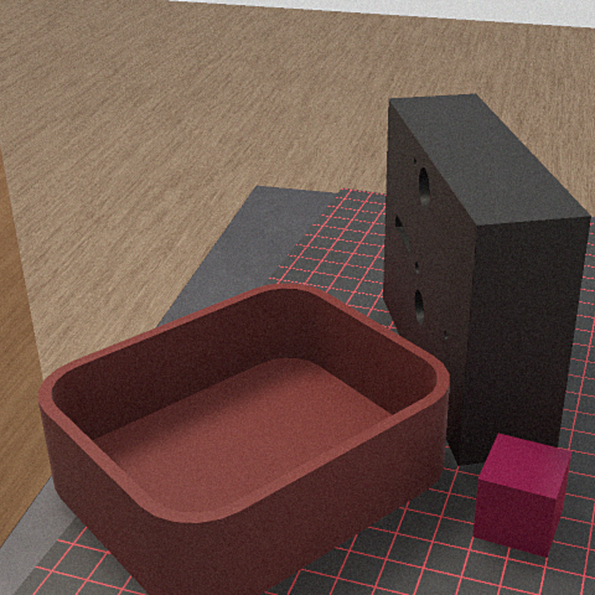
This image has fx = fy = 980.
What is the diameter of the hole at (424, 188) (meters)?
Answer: 0.027
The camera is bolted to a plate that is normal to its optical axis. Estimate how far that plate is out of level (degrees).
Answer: 60
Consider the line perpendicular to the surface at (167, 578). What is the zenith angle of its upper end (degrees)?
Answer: 90
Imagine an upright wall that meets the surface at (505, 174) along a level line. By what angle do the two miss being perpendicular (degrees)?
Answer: 0
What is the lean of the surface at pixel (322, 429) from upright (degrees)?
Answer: 90
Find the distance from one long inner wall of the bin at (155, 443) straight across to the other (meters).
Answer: 0.158
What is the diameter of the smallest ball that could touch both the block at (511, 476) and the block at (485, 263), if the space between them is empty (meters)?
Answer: 0.025
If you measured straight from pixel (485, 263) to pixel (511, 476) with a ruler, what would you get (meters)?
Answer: 0.118
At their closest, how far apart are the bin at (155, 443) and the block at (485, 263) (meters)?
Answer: 0.007
